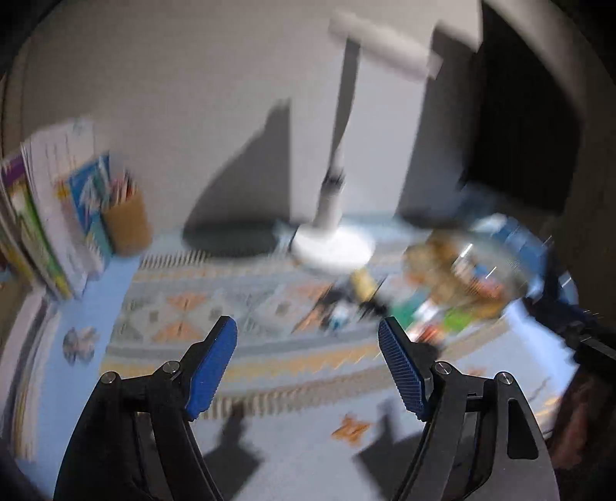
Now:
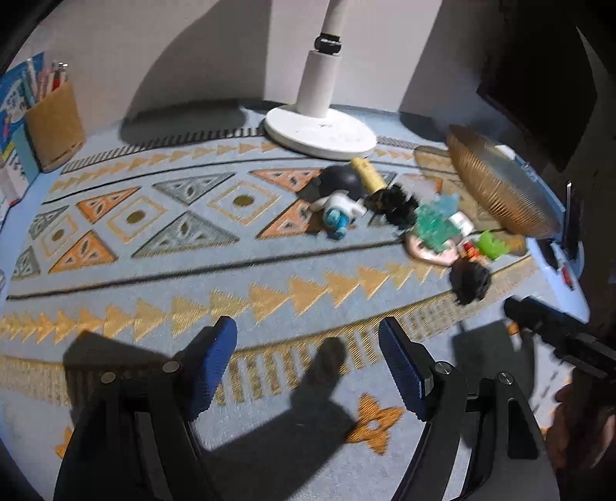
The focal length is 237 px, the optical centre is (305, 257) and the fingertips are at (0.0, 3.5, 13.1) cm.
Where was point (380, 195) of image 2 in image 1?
[370, 297]
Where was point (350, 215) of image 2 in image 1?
[349, 314]
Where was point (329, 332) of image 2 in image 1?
[326, 381]
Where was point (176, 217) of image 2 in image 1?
[242, 316]
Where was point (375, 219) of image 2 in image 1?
[365, 315]
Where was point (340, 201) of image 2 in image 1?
[343, 304]
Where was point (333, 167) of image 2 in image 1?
[339, 282]
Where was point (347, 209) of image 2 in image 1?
[347, 309]
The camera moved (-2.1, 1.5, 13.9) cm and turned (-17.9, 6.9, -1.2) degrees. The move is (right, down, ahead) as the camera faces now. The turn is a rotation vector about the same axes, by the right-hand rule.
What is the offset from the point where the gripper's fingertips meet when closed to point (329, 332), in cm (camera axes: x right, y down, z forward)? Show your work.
Match in image 1: (326, 381)
Lens distortion: too large to triangulate
Depth by eye ≈ 14.2 cm
Right of the camera ≈ 1.5 cm
Down from the camera ≈ 4.7 cm
From the fingertips = (right, down, depth) − fingertips = (1.5, 4.7, 14.2) − (0.0, 3.5, 13.1) = (1.5, 1.2, 1.1) cm
Would closing now pinch that exact spot? maybe
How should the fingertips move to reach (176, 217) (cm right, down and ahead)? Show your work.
Match in image 1: (242, 316)
Lens distortion: too large to triangulate
Depth by eye ≈ 17.1 cm
Right of the camera ≈ -10.5 cm
Down from the camera ≈ -3.2 cm
From the fingertips = (right, down, depth) − fingertips = (-10.5, -3.2, 17.1) − (0.0, 3.5, 13.1) = (-10.5, -6.7, 4.0) cm
Would closing now pinch that exact spot? no
